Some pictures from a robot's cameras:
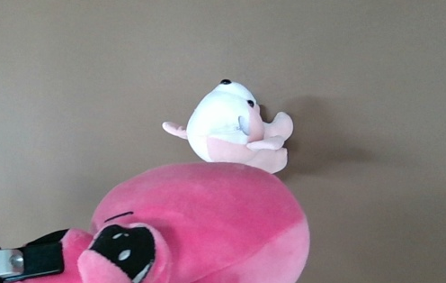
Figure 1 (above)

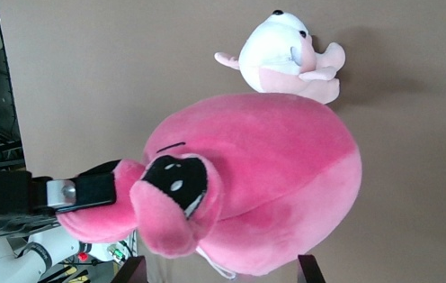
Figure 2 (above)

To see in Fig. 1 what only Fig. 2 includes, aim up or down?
down
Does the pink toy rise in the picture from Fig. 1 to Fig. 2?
yes
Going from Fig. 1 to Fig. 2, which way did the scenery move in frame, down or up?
up
